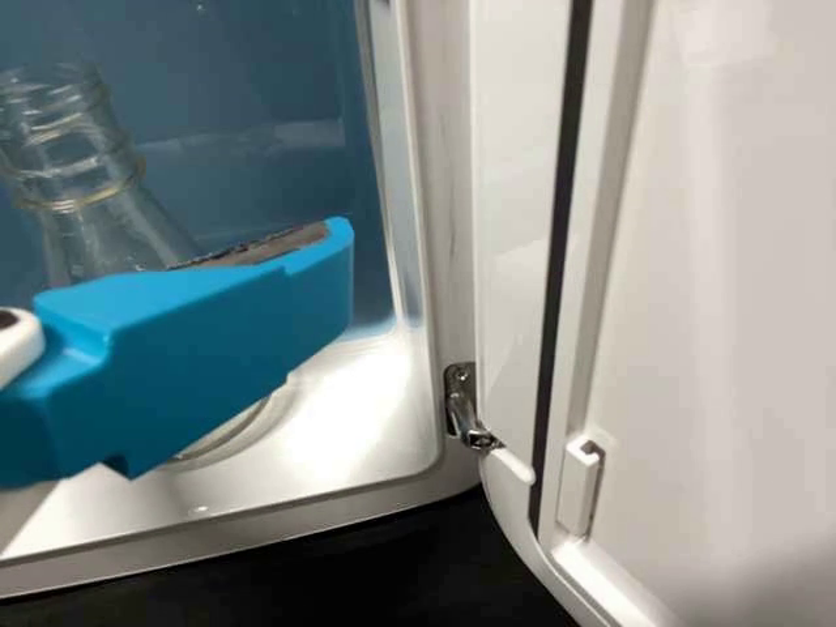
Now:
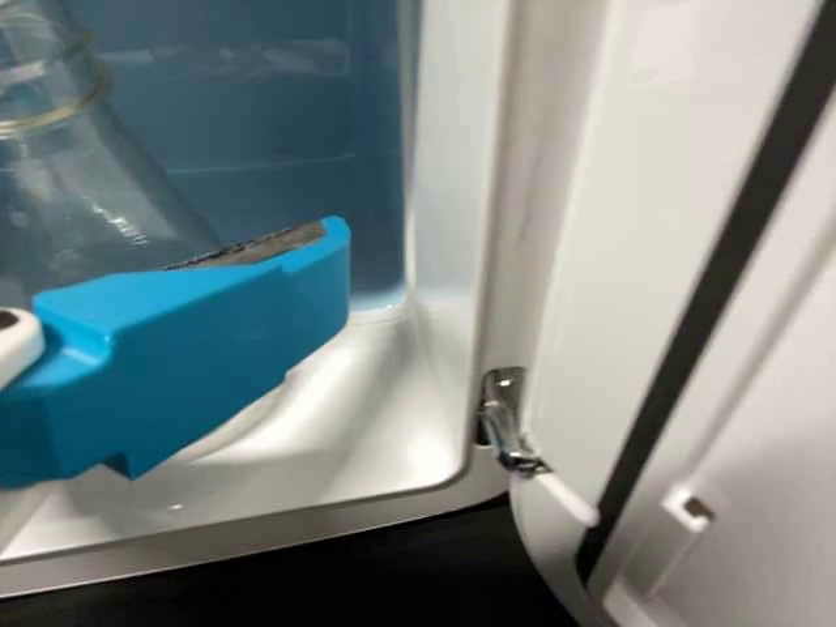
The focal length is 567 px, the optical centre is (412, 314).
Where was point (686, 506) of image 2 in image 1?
[583, 447]
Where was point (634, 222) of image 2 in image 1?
[506, 231]
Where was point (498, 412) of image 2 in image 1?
[459, 402]
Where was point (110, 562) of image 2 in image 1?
[152, 551]
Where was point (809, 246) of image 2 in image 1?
[591, 232]
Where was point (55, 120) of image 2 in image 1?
[103, 197]
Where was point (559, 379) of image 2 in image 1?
[490, 362]
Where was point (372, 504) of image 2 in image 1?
[367, 494]
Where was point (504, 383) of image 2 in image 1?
[462, 378]
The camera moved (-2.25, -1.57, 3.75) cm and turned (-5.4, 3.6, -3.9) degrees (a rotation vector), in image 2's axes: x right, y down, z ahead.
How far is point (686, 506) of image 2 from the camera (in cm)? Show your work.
Same point in image 1: (583, 447)
Lens distortion: small
Corrected for the turn = (583, 447) rotated by (5.4, -3.6, 3.9) degrees = (535, 400)
Parallax in x = 535 - 686 = -151 px
Pixels from centre = 535 - 412 = 123 px
Depth = (focal length × move right - pixels from centre × move ahead) / parallax = (567 × (-2.25) - 123 × 3.75) / (-151) = (-1275.75 - 461.25) / (-151) = -1737 / (-151) = 11.5 cm
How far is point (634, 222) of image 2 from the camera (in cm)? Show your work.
Same point in image 1: (506, 231)
Lens distortion: small
Corrected for the turn = (506, 231) rotated by (5.4, -3.6, 3.9) degrees = (478, 182)
Parallax in x = 478 - 634 = -156 px
Pixels from centre = 478 - 412 = 66 px
Depth = (focal length × move right - pixels from centre × move ahead) / parallax = (567 × (-2.25) - 66 × 3.75) / (-156) = (-1275.75 - 247.5) / (-156) = -1523.25 / (-156) = 9.8 cm
